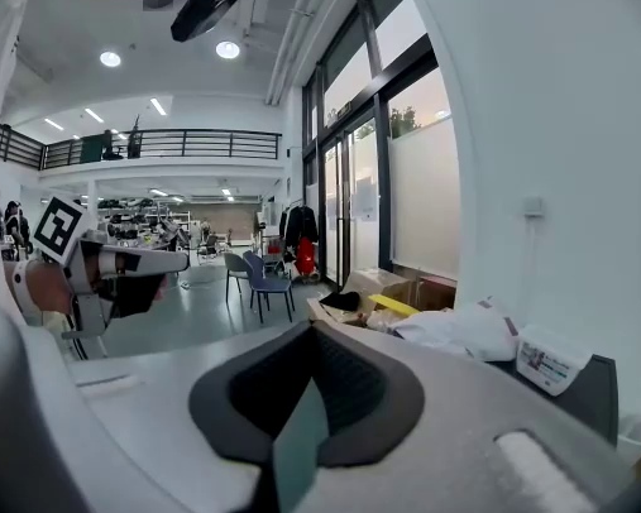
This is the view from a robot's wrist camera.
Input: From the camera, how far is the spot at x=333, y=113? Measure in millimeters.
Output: Looks like 2347 millimeters.
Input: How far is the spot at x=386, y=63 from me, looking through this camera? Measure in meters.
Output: Its depth is about 1.395 meters.
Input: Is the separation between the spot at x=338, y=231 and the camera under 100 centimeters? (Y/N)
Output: N
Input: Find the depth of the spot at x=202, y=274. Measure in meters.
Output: 3.745 meters or so.
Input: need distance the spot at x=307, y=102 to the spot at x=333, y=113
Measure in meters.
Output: About 1.937 meters, straight-line.
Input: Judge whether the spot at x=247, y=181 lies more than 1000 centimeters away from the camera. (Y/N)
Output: N
